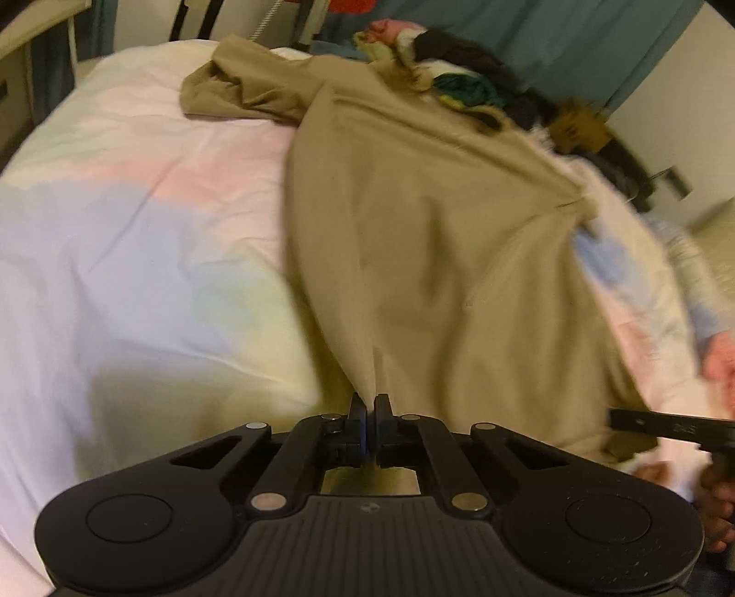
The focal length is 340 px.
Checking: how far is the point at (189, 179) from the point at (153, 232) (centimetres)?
6.3 centimetres.
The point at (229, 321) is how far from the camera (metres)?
0.198 metres.
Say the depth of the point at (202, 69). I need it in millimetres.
291 millimetres.
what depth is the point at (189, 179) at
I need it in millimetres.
239 millimetres.
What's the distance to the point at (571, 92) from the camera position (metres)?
1.333 metres.
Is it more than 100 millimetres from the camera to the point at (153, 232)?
Yep.
